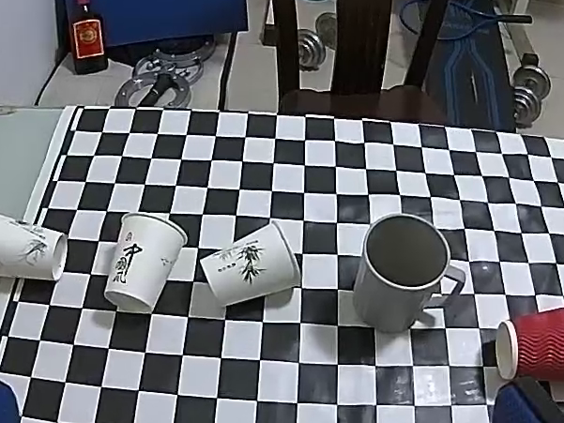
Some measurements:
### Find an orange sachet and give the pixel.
No orange sachet in this image.

### Work out how far the red ribbed paper cup is from the camera's viewpoint. Give it in inches. No need to be exact. Don't use digits.
Twenty inches.

### Do you see a white paper cup anywhere? (yes/no)
Yes.

